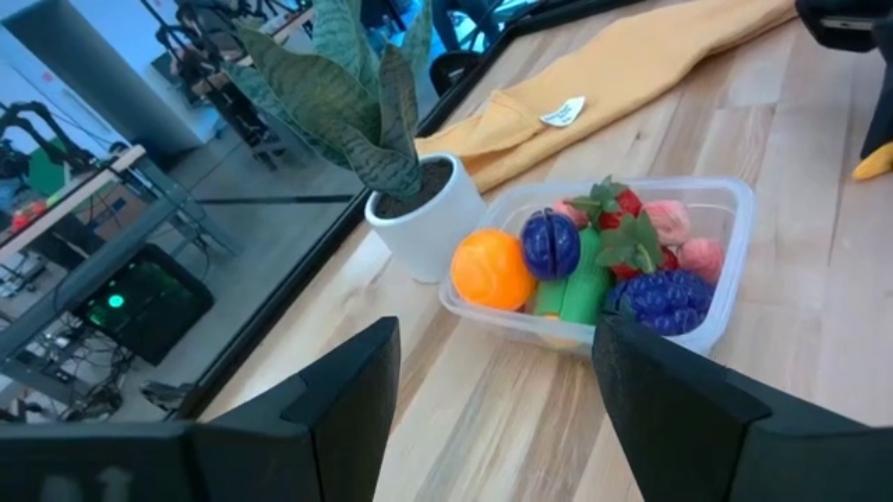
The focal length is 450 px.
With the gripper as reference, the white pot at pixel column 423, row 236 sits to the left.
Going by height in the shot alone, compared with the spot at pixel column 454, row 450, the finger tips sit higher.
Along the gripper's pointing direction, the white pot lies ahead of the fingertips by 0.253 metres.
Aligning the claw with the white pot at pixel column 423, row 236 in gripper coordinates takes 0.033 metres left and 0.055 metres down.
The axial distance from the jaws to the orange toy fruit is 0.157 metres.
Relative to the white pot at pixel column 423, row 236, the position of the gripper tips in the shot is lower.
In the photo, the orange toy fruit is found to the right of the gripper.
